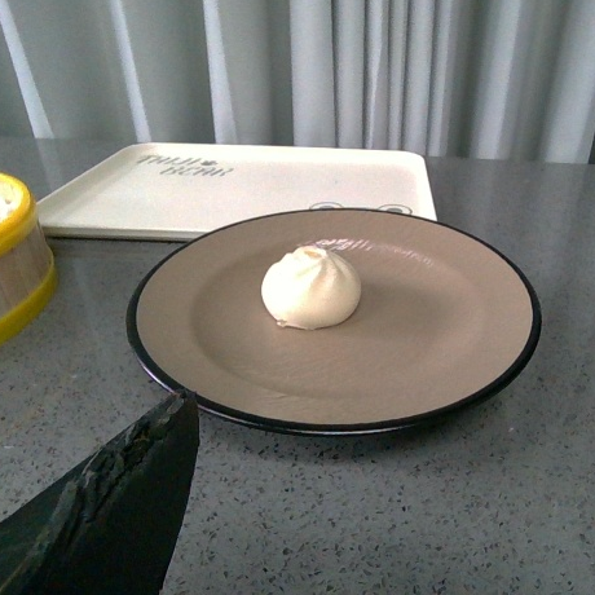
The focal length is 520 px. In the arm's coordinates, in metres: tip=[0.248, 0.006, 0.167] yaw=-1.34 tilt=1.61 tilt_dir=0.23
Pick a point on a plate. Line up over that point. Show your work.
Plate: pixel (441, 330)
Going straight down, the gripper lands: below the image
Gap right in the image ≈ 0.040 m
Gap up in the image ≈ 0.178 m
Image right, in the arm's axes = (cos(yaw), sin(yaw)) = (cos(-1.34), sin(-1.34)) = (0.229, -0.973)
Image up, in the arm's axes = (-sin(yaw), cos(yaw)) = (0.973, 0.229)
Move = gap right · image right + gap up · image up = 0.040 · (0.229, -0.973) + 0.178 · (0.973, 0.229) = (0.182, 0.002) m
New position = tip + move = (0.248, 0.006) + (0.182, 0.002) = (0.430, 0.008) m
Distance to move = √(0.182² + 0.002²) = 0.182 m
Lined up to begin with (within 0.02 m)? 0.182 ≥ 0.02, so no
